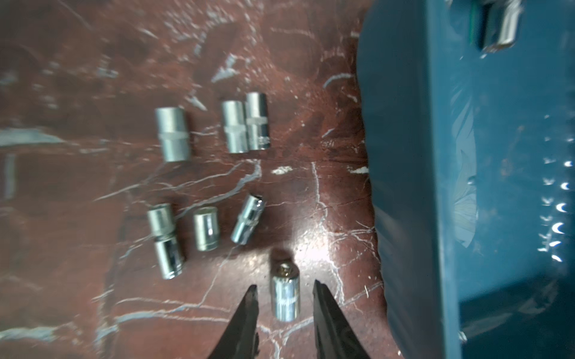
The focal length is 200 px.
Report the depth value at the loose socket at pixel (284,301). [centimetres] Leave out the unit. 11.8
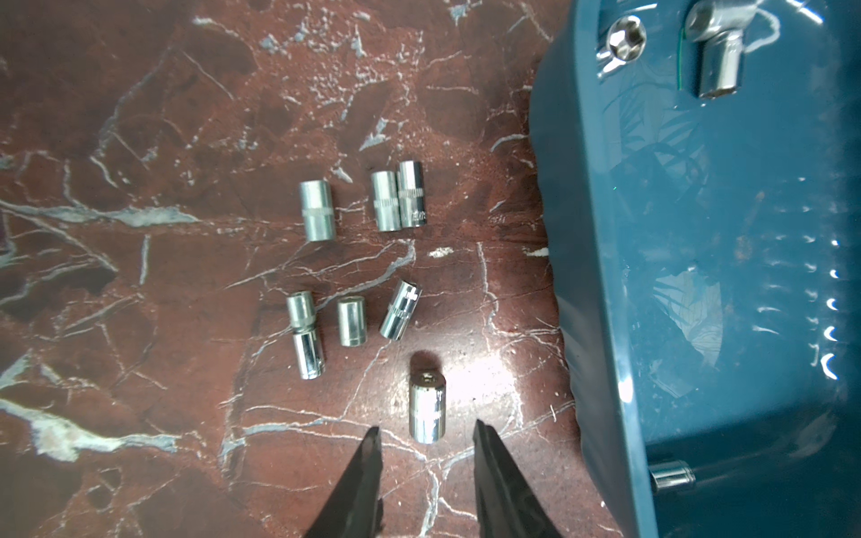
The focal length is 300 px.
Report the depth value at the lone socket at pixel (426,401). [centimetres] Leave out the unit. 13.5
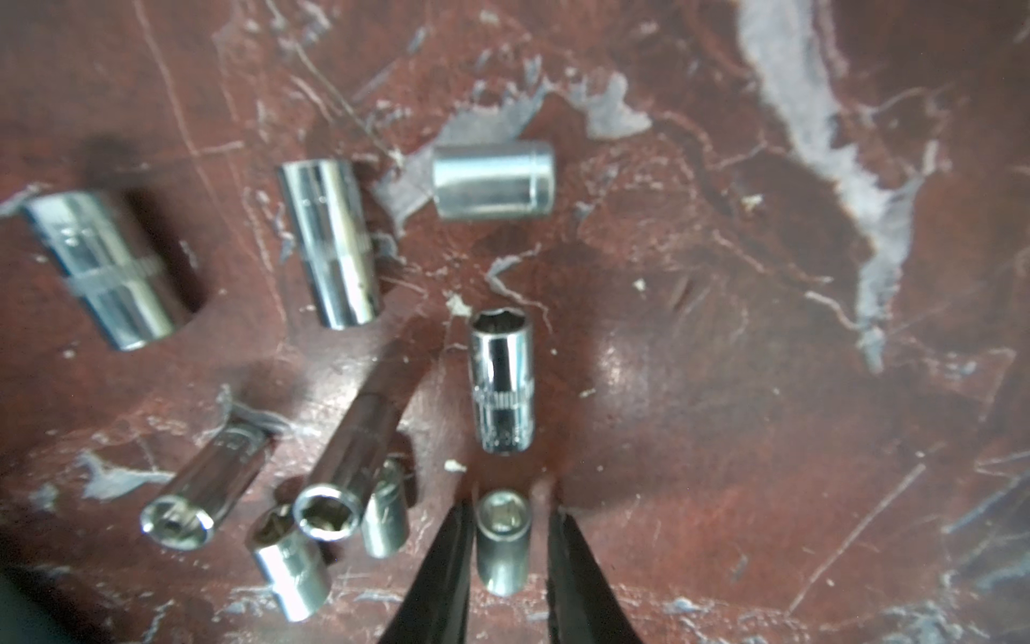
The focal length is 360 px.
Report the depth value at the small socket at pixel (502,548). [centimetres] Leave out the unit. 8.6
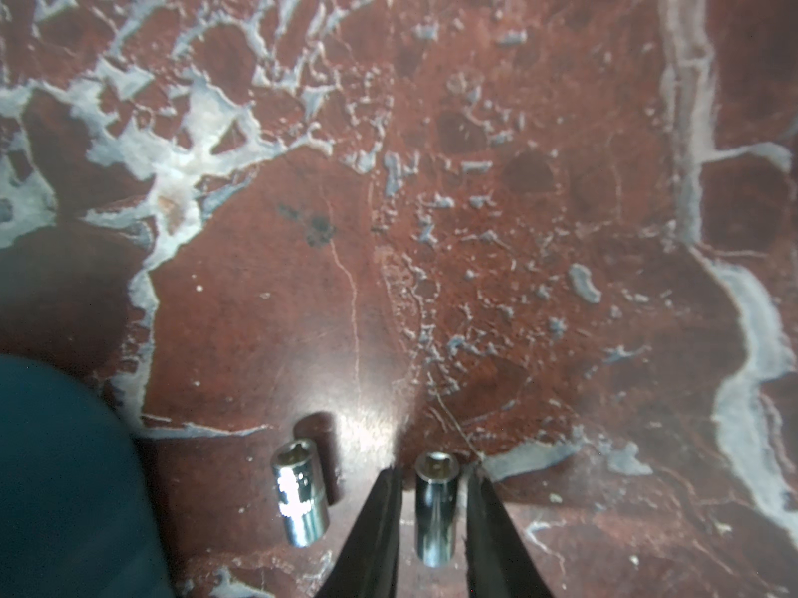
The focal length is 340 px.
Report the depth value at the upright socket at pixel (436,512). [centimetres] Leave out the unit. 8.8
